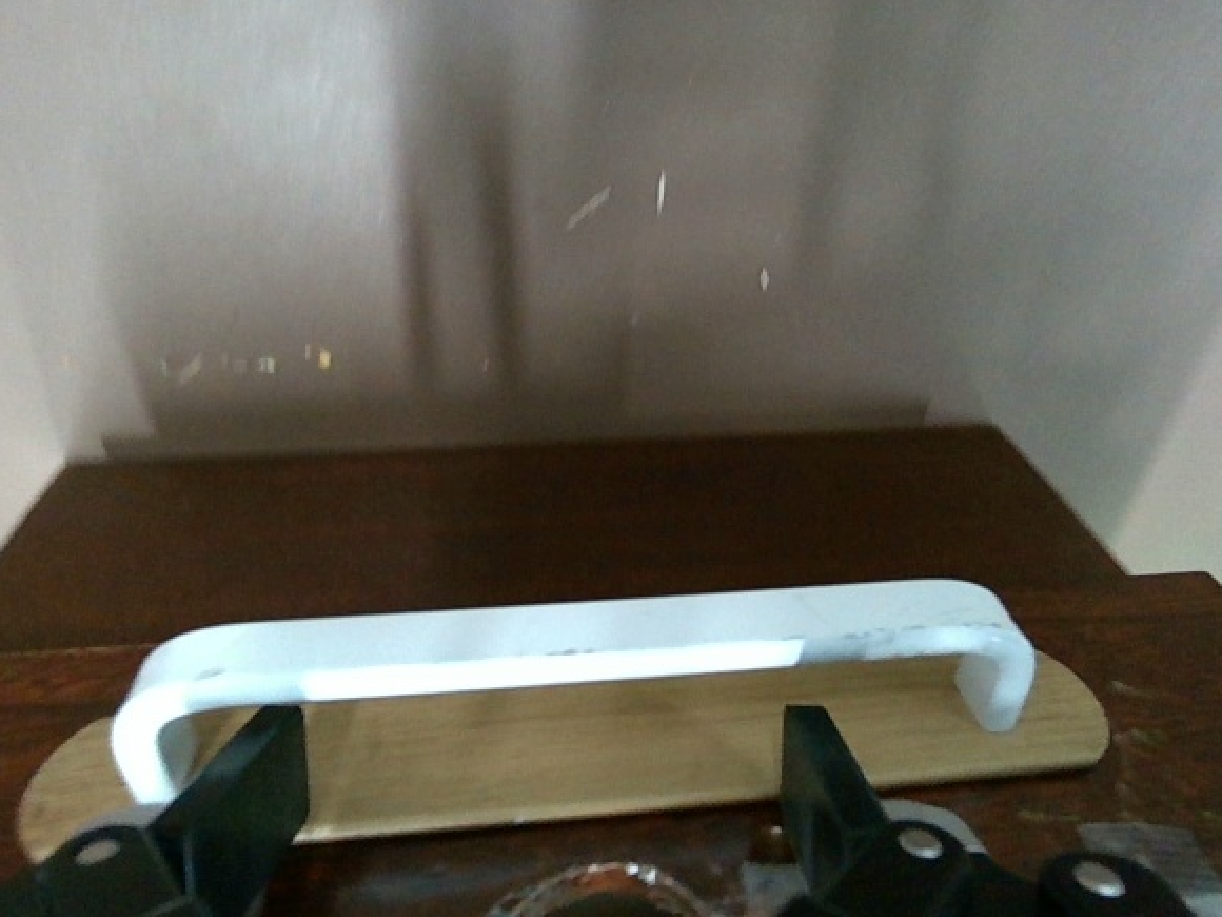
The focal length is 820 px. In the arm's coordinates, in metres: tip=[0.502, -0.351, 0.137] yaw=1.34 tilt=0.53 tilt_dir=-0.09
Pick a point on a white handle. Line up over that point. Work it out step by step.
White handle: at (753, 631)
Where the gripper would land: (526, 363)
Error right in the picture ≈ 0.040 m
Error up in the picture ≈ 0.026 m, ignoring height (the point only appears below the landing spot because of the viewpoint)
Picture right, in the arm's axes = (cos(yaw), sin(yaw)) = (cos(1.34), sin(1.34)) = (0.229, 0.973)
Picture up, in the arm's axes = (-sin(yaw), cos(yaw)) = (-0.973, 0.229)
Move = error right * picture right + error up * picture up = 0.040 * (0.229, 0.973) + 0.026 * (-0.973, 0.229) = (-0.016, 0.045) m
Target = tip + move = (0.502, -0.351) + (-0.016, 0.045) = (0.486, -0.306) m
Length of the move = sqrt((-0.016)^2 + 0.045^2) = 0.048 m
Lined up already (within 0.02 m)? 0.048 >= 0.02, so no
